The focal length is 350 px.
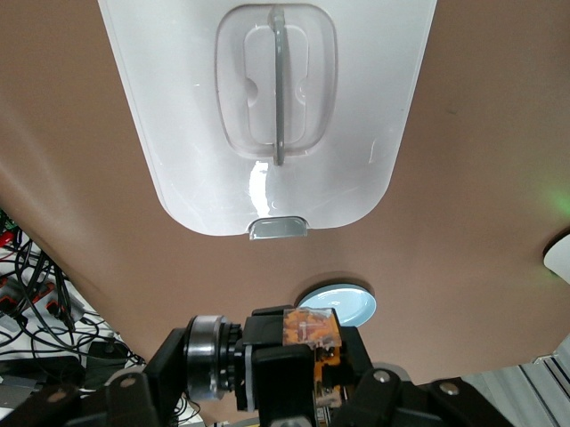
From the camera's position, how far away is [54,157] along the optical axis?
17.95 inches

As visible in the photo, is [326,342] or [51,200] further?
[51,200]

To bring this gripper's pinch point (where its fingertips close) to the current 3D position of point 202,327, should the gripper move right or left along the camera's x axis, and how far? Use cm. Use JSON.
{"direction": "left", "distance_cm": 2.5}

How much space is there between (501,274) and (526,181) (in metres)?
0.27

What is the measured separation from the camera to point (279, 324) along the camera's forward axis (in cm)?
15.1

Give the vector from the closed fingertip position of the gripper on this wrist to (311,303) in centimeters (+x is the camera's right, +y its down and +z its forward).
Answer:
(6.2, 12.5, 55.3)

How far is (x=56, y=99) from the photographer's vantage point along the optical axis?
1.333 ft

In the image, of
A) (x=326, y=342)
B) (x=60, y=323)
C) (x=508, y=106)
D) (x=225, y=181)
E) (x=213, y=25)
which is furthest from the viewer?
(x=60, y=323)

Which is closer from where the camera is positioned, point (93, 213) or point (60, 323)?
point (93, 213)

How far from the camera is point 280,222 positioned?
365 mm

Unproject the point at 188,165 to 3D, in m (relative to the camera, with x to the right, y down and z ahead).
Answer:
(-0.088, -0.045, 0.308)

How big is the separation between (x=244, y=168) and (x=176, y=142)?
0.206 ft

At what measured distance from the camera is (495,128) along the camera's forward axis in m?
0.50

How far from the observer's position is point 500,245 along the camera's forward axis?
680 millimetres

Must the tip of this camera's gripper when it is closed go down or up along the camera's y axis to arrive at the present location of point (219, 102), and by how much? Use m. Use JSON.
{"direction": "up", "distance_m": 0.151}

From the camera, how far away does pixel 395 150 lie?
0.33 metres

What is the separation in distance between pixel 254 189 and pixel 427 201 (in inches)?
14.32

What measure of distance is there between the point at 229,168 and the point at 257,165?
0.03 meters

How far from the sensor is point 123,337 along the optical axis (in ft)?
2.49

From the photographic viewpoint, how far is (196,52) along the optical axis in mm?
248

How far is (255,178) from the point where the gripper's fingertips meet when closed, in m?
0.19

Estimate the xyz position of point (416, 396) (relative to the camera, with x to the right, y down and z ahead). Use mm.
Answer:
(41, 57, 107)

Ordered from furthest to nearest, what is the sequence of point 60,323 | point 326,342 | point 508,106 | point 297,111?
point 60,323, point 508,106, point 297,111, point 326,342

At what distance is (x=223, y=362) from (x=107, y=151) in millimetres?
412

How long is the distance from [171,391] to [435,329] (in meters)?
0.90

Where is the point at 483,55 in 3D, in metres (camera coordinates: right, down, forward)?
(0.244, -0.199, 0.425)

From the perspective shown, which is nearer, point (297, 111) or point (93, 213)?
point (297, 111)
